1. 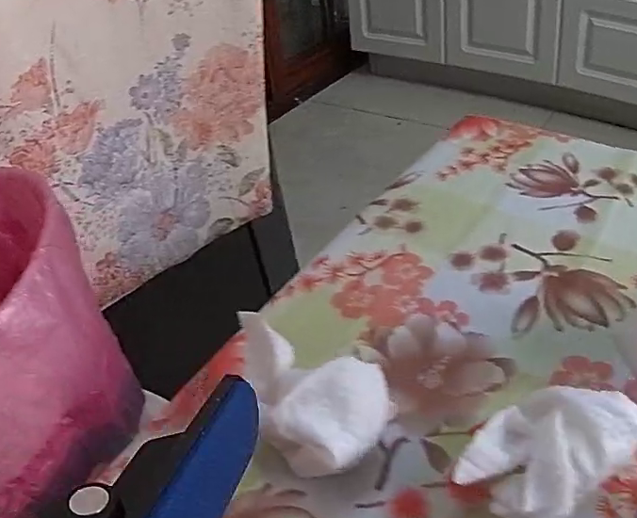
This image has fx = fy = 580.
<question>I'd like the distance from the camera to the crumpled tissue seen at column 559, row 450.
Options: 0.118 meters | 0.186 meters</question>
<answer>0.186 meters</answer>
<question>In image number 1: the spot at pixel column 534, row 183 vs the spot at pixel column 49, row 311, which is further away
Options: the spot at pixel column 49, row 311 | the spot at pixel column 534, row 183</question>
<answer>the spot at pixel column 534, row 183</answer>
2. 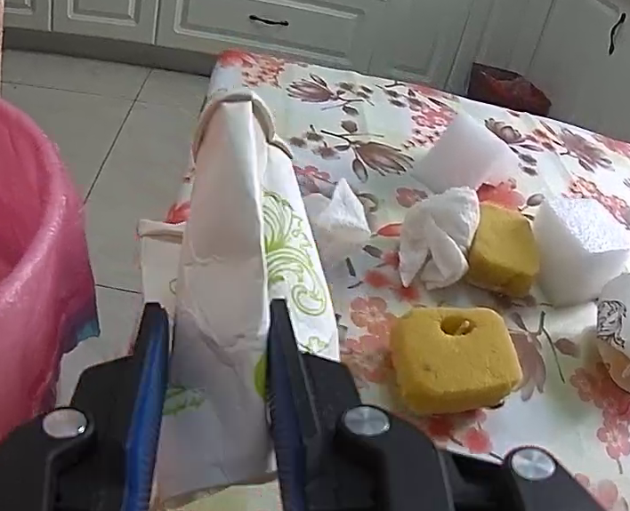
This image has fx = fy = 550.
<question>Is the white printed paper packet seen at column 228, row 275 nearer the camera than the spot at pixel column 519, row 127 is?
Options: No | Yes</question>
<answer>Yes</answer>
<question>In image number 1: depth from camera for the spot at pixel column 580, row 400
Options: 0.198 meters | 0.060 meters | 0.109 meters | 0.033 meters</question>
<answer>0.198 meters</answer>
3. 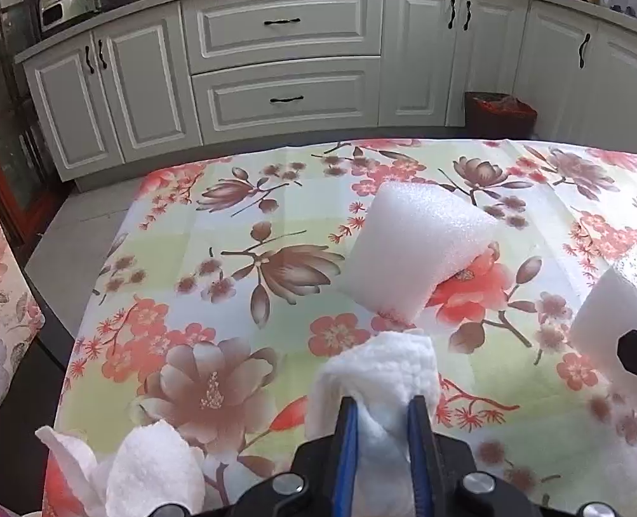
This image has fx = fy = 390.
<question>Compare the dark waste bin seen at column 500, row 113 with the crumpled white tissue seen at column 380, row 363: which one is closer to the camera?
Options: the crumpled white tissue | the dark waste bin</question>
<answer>the crumpled white tissue</answer>
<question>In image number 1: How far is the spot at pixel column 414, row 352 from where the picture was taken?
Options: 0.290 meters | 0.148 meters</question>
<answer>0.290 meters</answer>
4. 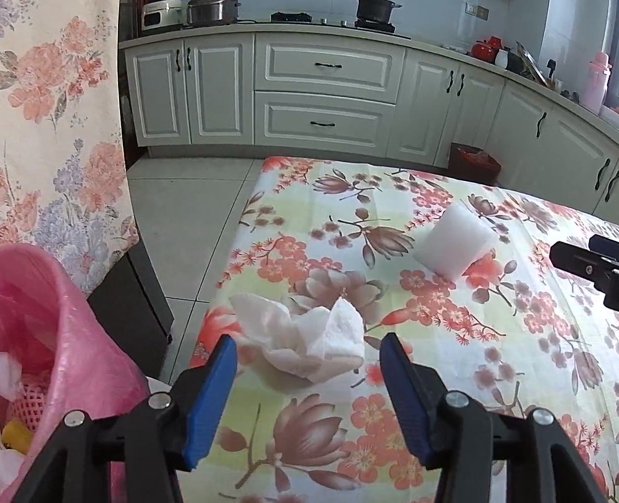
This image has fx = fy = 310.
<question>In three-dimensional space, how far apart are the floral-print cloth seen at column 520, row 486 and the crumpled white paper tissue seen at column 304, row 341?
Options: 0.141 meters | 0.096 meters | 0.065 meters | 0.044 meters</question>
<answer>0.141 meters</answer>
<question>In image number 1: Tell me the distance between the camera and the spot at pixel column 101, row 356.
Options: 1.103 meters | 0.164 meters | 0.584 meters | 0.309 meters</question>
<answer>0.309 meters</answer>
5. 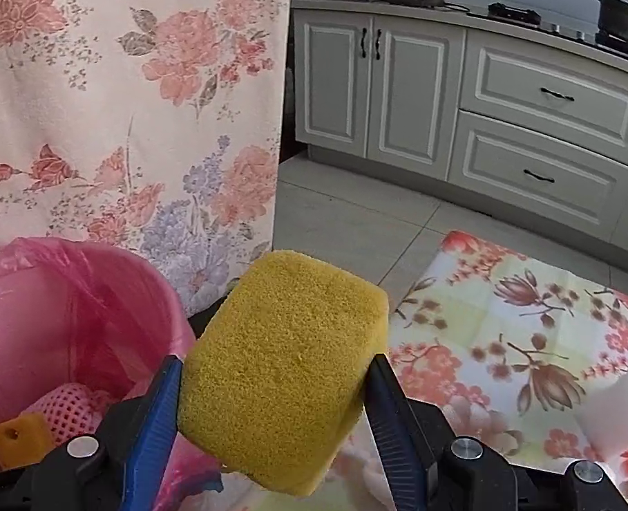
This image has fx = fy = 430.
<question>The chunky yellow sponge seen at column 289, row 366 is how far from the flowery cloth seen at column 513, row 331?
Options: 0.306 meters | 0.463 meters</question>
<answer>0.306 meters</answer>
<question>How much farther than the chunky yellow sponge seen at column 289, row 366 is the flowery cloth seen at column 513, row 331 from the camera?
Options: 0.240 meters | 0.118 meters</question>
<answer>0.240 meters</answer>
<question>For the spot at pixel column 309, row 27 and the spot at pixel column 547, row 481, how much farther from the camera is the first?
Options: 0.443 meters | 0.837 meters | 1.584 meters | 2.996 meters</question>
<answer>1.584 meters</answer>
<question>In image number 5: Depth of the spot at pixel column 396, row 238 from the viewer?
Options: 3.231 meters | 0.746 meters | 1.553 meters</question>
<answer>1.553 meters</answer>
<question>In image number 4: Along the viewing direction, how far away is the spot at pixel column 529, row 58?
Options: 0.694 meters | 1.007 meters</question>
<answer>1.007 meters</answer>
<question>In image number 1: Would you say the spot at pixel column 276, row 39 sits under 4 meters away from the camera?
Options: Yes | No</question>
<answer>Yes</answer>
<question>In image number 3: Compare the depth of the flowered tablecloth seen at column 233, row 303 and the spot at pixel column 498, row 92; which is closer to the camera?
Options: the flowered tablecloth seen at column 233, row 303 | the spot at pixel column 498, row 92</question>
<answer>the flowered tablecloth seen at column 233, row 303</answer>
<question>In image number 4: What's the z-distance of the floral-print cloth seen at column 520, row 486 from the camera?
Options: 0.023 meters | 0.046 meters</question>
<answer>0.046 meters</answer>
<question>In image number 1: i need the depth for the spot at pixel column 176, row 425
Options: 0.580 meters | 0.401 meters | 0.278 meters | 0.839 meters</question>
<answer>0.278 meters</answer>
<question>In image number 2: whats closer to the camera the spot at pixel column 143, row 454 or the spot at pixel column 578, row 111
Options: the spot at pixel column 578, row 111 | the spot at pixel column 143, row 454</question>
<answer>the spot at pixel column 143, row 454</answer>
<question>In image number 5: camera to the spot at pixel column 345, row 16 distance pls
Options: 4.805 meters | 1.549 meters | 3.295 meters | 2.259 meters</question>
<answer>1.549 meters</answer>
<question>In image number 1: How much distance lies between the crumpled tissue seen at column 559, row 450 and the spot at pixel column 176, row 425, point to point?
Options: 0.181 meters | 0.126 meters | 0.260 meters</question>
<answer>0.181 meters</answer>
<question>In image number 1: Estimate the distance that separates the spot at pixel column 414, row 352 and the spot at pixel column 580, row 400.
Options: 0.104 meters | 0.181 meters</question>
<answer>0.104 meters</answer>
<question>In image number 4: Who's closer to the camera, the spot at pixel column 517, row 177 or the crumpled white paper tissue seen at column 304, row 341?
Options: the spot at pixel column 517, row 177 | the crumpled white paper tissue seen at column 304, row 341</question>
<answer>the crumpled white paper tissue seen at column 304, row 341</answer>
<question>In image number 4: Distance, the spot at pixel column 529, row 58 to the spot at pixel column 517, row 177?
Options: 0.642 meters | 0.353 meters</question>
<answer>0.642 meters</answer>
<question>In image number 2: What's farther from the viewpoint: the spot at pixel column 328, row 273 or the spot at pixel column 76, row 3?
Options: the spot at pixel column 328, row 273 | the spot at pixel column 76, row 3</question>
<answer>the spot at pixel column 76, row 3</answer>
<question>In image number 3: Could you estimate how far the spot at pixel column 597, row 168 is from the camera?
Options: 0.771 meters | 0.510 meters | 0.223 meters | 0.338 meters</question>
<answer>0.338 meters</answer>
